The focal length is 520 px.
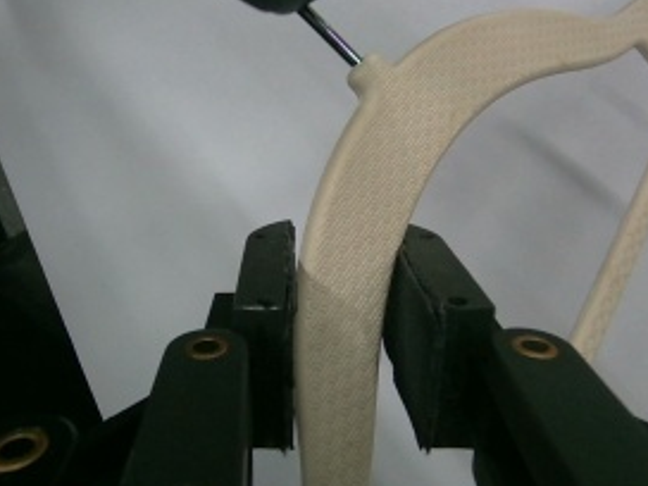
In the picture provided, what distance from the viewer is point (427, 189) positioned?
0.574ft

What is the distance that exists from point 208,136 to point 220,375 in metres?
0.15

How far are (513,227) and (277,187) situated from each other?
7.8 centimetres

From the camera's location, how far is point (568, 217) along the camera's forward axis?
166mm

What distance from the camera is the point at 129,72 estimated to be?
8.42 inches

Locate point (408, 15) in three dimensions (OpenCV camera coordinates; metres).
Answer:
(0.036, -0.097, 0.221)

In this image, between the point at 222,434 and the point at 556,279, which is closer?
the point at 222,434

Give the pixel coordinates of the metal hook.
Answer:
(332, 39)

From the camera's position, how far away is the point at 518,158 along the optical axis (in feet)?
0.58

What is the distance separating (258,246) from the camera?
90mm

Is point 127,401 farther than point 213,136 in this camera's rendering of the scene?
No

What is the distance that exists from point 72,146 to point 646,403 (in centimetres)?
20.4

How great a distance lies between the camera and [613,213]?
6.54 inches

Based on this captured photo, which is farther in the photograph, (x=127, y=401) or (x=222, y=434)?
(x=127, y=401)

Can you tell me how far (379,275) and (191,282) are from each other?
9.3 cm

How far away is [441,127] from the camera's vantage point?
0.284 ft

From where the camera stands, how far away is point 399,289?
0.08 metres

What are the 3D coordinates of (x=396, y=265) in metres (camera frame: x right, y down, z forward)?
(0.012, 0.004, 0.085)
